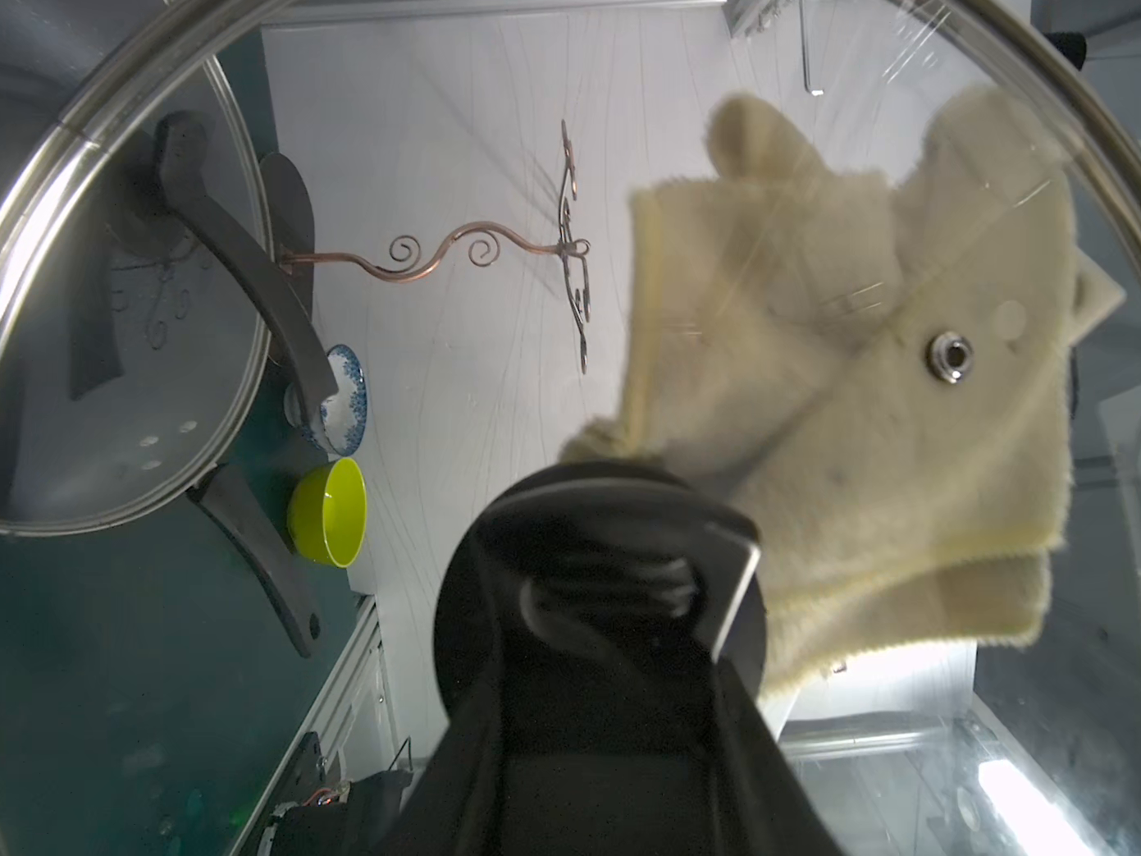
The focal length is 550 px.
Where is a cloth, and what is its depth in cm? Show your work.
Pixel: (887, 399)
Endpoints: (630, 333), (1069, 440)
Span in the image = sqrt((1069 - 630)**2 + (440 - 333)**2) = 452 px
True span ~ 10.3 cm
Depth = focal length * true span / span in the image = 550 * 10.3 / 452 = 12.5 cm
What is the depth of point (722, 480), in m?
0.122
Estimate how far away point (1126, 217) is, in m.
0.133
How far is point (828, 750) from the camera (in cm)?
83.9
